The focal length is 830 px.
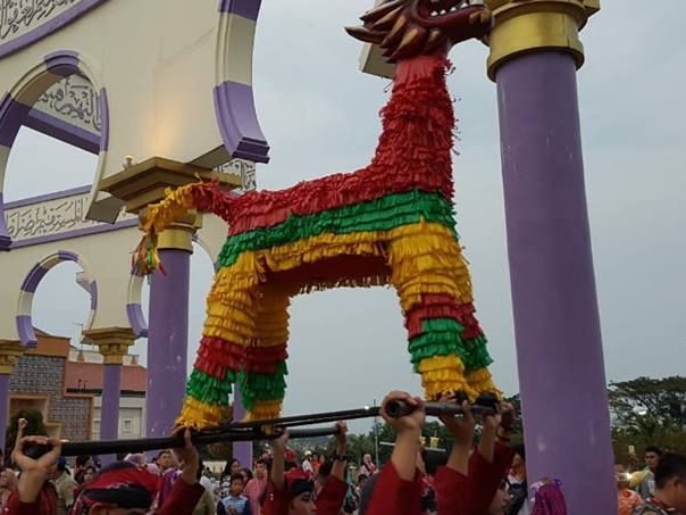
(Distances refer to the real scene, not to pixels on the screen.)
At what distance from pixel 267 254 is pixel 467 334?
111 cm

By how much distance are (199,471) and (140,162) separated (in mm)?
5465

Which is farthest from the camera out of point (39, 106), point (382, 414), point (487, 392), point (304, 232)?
point (39, 106)

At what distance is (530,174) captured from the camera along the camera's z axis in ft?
14.0

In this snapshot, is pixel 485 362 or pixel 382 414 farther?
pixel 485 362

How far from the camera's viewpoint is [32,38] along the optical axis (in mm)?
9612

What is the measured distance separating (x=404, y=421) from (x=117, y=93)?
739 centimetres

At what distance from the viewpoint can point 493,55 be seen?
14.8 feet

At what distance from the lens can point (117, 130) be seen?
826cm

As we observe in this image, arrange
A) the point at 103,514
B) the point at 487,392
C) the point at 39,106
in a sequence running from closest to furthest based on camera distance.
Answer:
the point at 103,514 < the point at 487,392 < the point at 39,106

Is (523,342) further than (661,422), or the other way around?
(661,422)

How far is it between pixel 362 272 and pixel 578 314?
1088 mm

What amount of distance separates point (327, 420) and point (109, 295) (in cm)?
1497

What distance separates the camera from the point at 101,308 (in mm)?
16642

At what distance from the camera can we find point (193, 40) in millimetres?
7474

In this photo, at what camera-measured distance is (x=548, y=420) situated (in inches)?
164

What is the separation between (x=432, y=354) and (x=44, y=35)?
25.6ft

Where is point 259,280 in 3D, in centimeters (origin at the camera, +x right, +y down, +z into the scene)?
(-42, 11, 414)

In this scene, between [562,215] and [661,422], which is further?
[661,422]

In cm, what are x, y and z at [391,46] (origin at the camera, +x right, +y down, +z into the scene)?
(22, -98, 384)

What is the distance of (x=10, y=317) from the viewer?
17.6 m

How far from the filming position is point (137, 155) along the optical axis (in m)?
7.90

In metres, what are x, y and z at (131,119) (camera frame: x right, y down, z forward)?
(-2.11, -1.37, 8.12)
